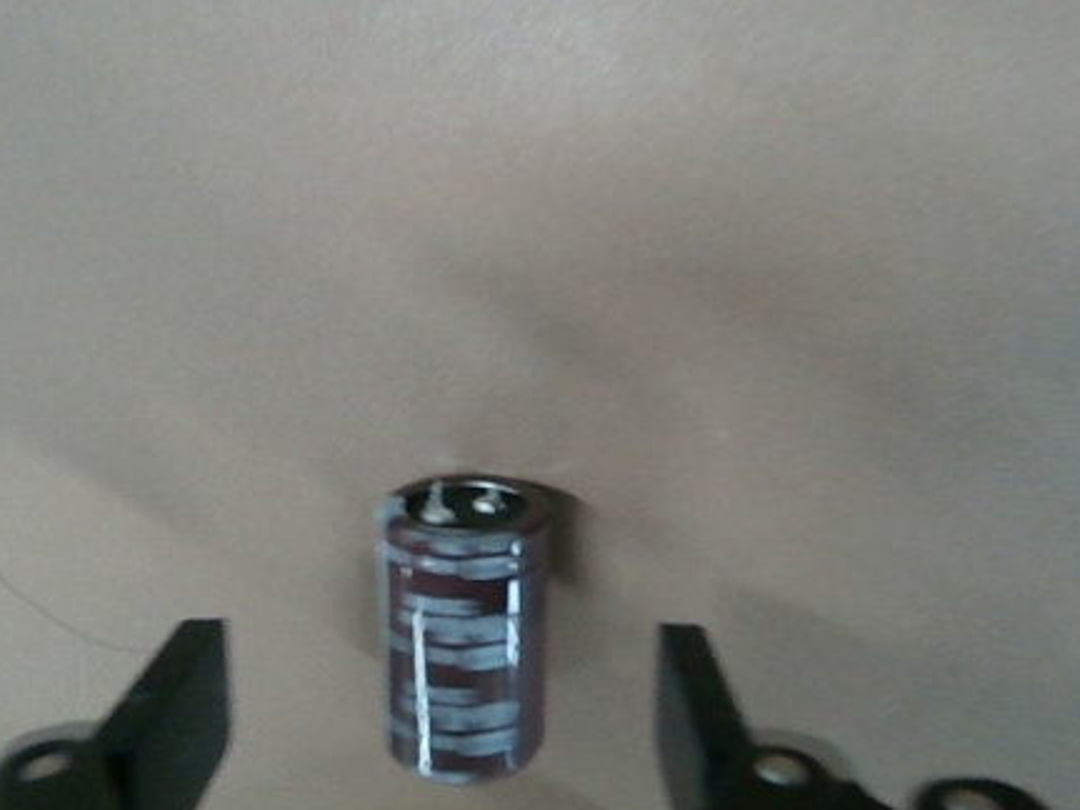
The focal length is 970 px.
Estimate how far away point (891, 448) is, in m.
0.164
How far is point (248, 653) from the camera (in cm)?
20.1
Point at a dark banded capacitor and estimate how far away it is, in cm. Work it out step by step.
Location: (461, 536)
Opposite edges: (465, 476), (465, 781)
Size in the image = 781 − 476 = 305 px
Physical size ≈ 5.2 cm
Depth = focal length × physical size ÷ size in the image = 970 × 5.2 ÷ 305 = 16.5 cm
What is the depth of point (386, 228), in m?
0.174
